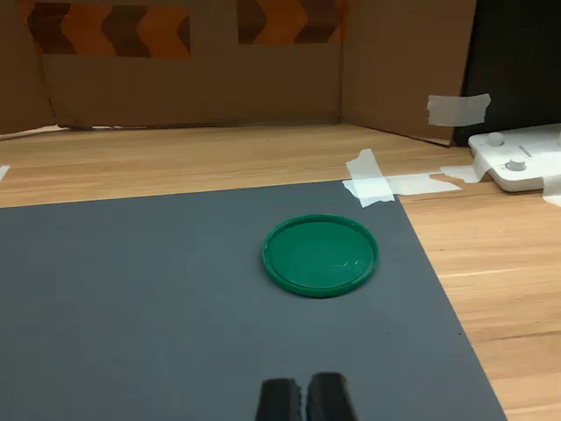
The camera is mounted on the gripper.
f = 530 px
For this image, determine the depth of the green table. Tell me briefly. I can't tell, because I don't see any green table.
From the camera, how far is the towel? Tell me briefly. I don't see any towel in this image.
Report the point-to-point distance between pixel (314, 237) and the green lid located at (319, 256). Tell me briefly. Taking depth into account, pixel (314, 237) and the green lid located at (319, 256) are 2.4 cm apart.
